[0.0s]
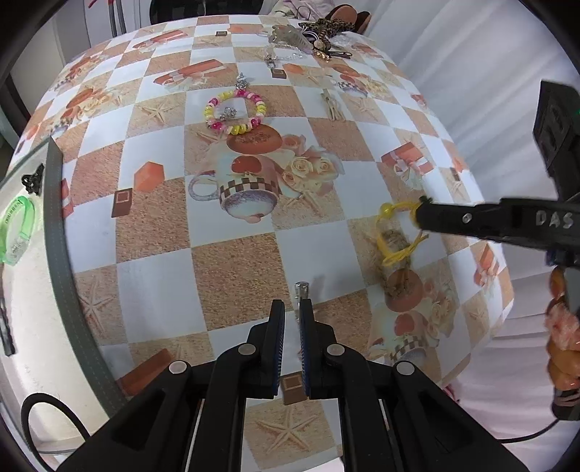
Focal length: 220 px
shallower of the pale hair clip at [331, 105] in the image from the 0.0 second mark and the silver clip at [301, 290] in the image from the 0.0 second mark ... the silver clip
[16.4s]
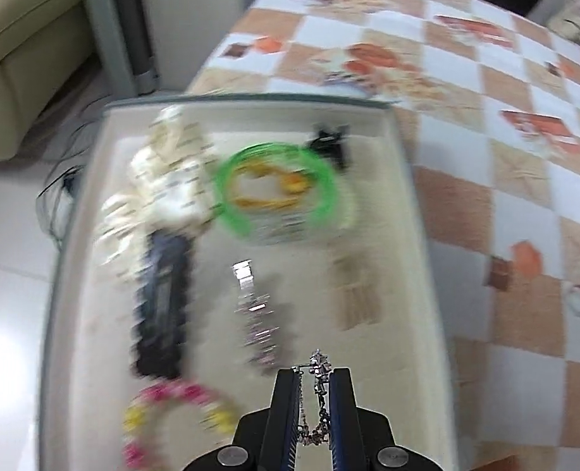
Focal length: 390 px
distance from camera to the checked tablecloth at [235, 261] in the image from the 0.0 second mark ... 6 inches
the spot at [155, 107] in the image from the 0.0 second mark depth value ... 7 inches
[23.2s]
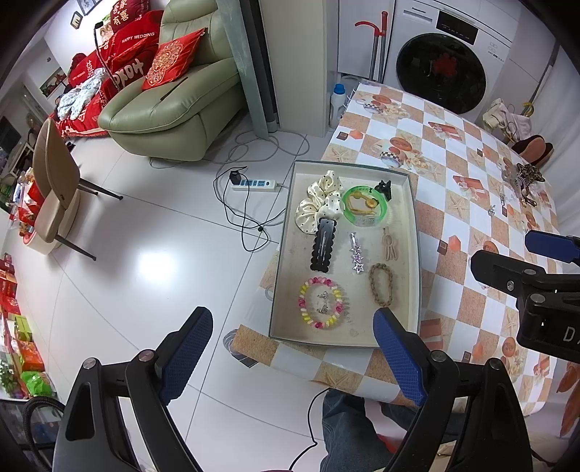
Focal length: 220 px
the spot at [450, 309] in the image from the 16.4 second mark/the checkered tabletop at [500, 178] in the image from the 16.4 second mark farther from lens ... the checkered tabletop at [500, 178] in the image from the 16.4 second mark
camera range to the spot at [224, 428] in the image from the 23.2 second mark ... 27 inches
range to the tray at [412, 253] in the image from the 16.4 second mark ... 9 inches
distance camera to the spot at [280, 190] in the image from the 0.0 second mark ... 7 inches
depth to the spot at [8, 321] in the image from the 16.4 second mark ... 30 inches
